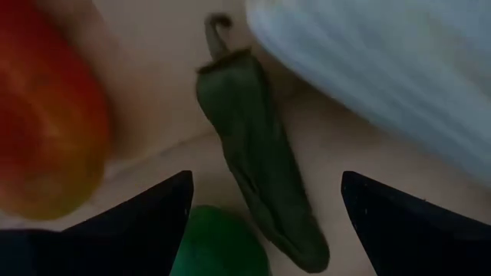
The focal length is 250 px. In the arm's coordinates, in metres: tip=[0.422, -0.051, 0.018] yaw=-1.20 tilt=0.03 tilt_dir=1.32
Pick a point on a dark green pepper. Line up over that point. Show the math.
Dark green pepper: pixel (261, 165)
Spot straight below the gripper: (269, 175)
Gap right in the image ≈ -0.004 m
Gap up in the image ≈ 0.005 m
Image right, in the arm's axes = (cos(yaw), sin(yaw)) = (cos(-1.20), sin(-1.20)) = (0.362, -0.932)
Image up, in the arm's axes = (-sin(yaw), cos(yaw)) = (0.932, 0.362)
Move = gap right · image right + gap up · image up = -0.004 · (0.362, -0.932) + 0.005 · (0.932, 0.362) = (0.003, 0.006) m
New position = tip + move = (0.422, -0.051) + (0.003, 0.006) = (0.425, -0.045) m
Length of the move = √(0.003² + 0.006²) = 0.007 m
Lined up to begin with (within 0.02 m)? 0.007 < 0.02, so yes
